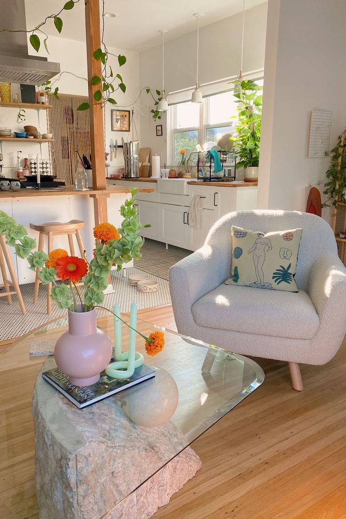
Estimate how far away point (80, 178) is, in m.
3.45
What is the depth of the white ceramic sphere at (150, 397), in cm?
117.9
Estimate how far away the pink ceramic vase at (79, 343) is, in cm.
114.5
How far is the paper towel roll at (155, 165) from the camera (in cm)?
586.3
